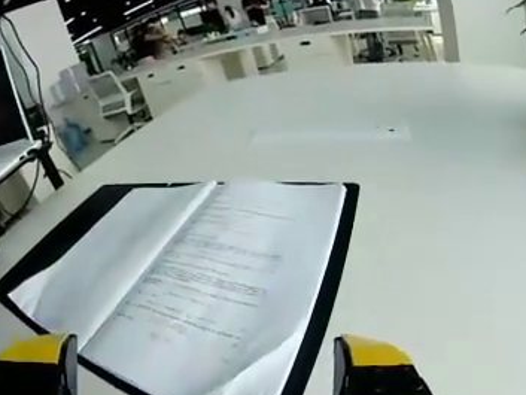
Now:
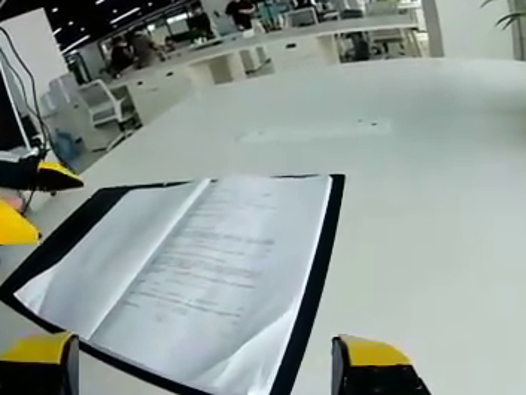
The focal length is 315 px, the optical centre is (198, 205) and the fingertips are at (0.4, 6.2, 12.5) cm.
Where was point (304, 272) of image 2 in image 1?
[312, 292]
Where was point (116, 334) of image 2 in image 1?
[109, 349]
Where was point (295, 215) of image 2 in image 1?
[305, 227]
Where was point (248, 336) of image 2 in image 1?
[248, 361]
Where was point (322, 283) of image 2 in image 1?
[331, 306]
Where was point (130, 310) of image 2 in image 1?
[125, 323]
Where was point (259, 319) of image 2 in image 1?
[262, 344]
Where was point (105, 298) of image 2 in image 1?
[99, 307]
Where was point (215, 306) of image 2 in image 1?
[215, 325]
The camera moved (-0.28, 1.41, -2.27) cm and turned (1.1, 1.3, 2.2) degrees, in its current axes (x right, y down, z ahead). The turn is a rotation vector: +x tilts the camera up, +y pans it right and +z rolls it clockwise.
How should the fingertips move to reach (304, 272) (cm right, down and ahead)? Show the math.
Same point in image 1: (312, 292)
Lens distortion: too large to triangulate
Depth ≈ 27.0 cm
Right of the camera ≈ 9.6 cm
Down from the camera ≈ 6.1 cm
From the fingertips = (right, down, depth) - fingertips = (9.6, 6.1, 27.0) - (0.4, 6.2, 12.5) = (9.2, -0.1, 14.5) cm
Would the fingertips close on that exact spot? no
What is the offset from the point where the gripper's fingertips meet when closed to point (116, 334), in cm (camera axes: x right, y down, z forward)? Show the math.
Same point in image 1: (109, 349)
Lens distortion: too large to triangulate
Depth ≈ 27.7 cm
Right of the camera ≈ -7.8 cm
Down from the camera ≈ 12.4 cm
From the fingertips = (right, down, depth) - fingertips = (-7.8, 12.4, 27.7) - (0.4, 6.2, 12.5) = (-8.2, 6.2, 15.2) cm
Would the fingertips close on that exact spot? no
